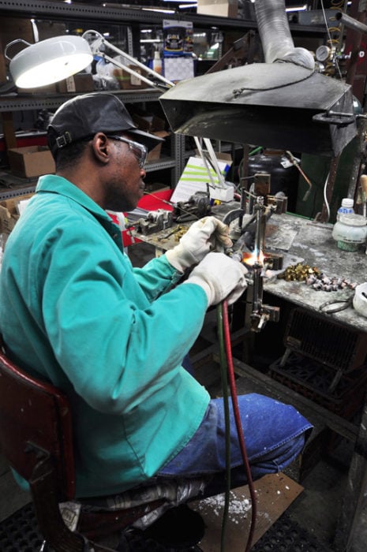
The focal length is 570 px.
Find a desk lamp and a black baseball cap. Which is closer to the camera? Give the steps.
Desk lamp: pixel (67, 59), depth ≈ 169.3 cm
Black baseball cap: pixel (93, 121), depth ≈ 132.2 cm
Compare the depths: 132.2 < 169.3
Answer: black baseball cap
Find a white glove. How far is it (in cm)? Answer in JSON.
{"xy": [199, 243], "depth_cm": 168.9}
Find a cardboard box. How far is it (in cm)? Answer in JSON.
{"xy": [31, 161], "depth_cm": 265.9}
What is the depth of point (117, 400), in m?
1.102
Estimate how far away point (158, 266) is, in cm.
171.1
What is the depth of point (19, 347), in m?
1.237
